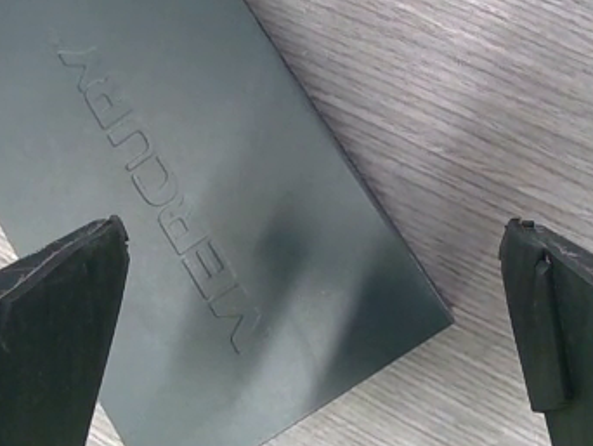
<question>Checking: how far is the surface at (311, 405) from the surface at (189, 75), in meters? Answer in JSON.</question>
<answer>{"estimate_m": 0.099}</answer>
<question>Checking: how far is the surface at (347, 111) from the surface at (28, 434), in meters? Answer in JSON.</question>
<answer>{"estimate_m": 0.135}</answer>
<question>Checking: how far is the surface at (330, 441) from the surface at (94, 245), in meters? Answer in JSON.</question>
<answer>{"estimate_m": 0.113}</answer>
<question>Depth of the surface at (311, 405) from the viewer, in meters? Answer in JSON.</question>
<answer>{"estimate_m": 0.190}</answer>
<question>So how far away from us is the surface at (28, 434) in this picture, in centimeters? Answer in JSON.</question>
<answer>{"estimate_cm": 10.8}</answer>
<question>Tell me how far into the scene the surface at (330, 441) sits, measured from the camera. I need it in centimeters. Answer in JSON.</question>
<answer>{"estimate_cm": 21.4}</answer>
